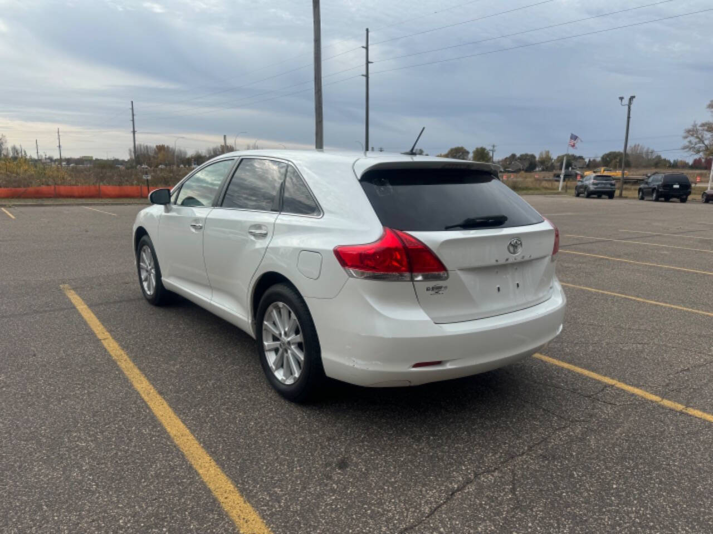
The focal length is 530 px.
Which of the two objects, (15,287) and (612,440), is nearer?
(612,440)

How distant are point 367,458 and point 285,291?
1.12 metres

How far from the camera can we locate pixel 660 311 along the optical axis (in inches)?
236

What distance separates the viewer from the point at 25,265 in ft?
26.2

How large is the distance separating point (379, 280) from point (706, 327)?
4336 millimetres

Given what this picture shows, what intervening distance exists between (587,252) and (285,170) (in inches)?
334

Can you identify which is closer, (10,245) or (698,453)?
(698,453)

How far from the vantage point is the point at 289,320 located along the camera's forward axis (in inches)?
133

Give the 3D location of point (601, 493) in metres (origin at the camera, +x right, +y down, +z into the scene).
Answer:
(1.21, 1.12, 2.59)

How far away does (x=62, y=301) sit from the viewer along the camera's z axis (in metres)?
5.88

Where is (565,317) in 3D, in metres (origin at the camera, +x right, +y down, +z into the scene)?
(2.25, 0.54, 5.66)

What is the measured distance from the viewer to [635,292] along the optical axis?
6.90 metres

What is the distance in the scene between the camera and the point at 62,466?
271cm

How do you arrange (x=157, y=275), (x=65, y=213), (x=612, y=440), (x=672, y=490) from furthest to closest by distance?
(x=65, y=213) → (x=157, y=275) → (x=612, y=440) → (x=672, y=490)

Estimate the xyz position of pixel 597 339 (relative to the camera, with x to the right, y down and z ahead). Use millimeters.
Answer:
(2250, 679, 4906)

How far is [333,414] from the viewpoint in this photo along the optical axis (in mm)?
3350

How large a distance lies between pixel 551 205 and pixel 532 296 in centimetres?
2647

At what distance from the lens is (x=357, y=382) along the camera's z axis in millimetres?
2967

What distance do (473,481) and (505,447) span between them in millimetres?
421

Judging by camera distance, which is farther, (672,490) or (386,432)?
(386,432)

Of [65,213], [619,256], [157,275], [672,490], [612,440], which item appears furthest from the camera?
[65,213]

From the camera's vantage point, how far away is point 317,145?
20438 mm

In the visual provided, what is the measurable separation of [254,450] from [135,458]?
2.07ft
